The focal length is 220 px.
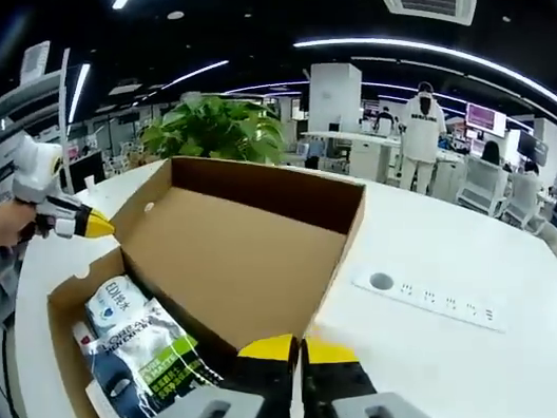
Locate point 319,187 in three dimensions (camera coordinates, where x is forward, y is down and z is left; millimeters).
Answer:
(203, -20, -37)

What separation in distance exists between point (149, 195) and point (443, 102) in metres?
6.900

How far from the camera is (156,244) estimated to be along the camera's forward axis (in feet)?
0.799

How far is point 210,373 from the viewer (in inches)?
5.58

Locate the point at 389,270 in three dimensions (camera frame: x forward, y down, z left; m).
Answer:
(0.342, 0.105, -0.194)

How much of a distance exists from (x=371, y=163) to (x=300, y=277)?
291.0 cm

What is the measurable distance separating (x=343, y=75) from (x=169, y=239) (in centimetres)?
552.3

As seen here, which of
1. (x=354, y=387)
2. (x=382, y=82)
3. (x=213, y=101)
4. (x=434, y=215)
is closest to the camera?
(x=354, y=387)

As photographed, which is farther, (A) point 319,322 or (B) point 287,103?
(B) point 287,103

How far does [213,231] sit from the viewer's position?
0.759 feet

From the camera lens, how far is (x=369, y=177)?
281.2cm

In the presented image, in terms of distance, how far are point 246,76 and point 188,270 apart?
6.572m

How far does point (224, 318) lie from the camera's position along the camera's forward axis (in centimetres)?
16.4

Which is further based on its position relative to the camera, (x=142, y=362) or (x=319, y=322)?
(x=319, y=322)

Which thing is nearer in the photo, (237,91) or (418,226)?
(418,226)

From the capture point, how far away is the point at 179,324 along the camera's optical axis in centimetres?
19.3

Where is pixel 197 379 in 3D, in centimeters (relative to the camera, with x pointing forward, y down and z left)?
(13.4, 13.6, 7.1)

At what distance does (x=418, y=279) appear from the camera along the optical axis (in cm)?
31.4

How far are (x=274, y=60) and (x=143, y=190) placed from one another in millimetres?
5426

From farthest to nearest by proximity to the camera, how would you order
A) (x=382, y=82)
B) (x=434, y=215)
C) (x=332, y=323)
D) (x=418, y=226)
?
1. (x=382, y=82)
2. (x=434, y=215)
3. (x=418, y=226)
4. (x=332, y=323)

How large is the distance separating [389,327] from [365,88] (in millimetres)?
6920

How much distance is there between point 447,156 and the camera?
2.261 meters

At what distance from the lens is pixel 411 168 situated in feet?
7.260
